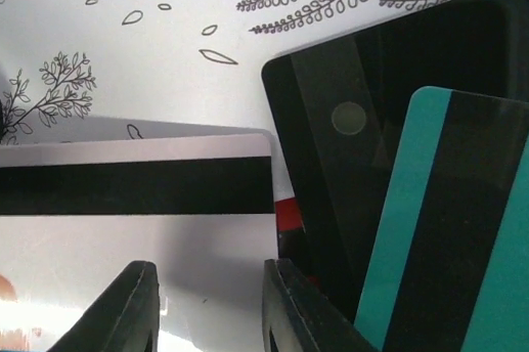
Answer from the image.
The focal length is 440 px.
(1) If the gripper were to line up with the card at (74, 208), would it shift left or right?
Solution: left
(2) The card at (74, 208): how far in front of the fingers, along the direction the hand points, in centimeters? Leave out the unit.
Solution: 1.5
